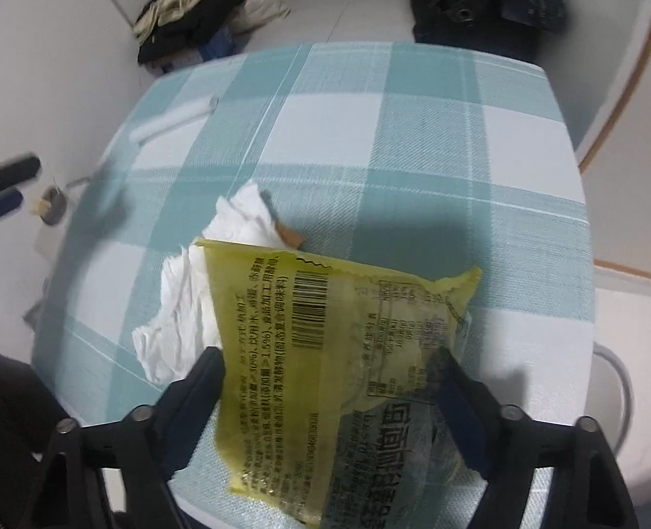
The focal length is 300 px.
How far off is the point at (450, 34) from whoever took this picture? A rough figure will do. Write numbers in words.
Two hundred fifty millimetres.
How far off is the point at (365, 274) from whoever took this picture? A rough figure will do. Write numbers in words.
Ninety-one millimetres.
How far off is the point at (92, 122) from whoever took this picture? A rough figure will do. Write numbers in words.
Seven hundred fifty millimetres.
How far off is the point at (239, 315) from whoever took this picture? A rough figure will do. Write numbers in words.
Ninety-one millimetres.
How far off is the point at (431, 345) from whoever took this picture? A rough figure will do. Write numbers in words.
Ninety-three millimetres.
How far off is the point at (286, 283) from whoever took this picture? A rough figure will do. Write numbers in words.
Eighty-nine millimetres.
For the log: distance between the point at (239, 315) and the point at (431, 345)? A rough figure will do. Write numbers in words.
Sixty-four millimetres.
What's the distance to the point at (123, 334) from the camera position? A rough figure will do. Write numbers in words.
One hundred sixty-three millimetres.
